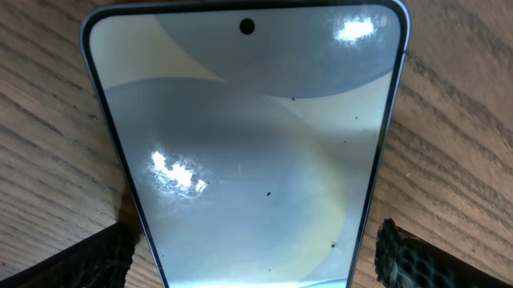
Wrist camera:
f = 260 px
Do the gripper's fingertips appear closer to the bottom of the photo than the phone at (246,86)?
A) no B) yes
B)
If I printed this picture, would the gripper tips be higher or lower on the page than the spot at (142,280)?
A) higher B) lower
A)
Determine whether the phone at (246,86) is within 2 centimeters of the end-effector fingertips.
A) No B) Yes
A)
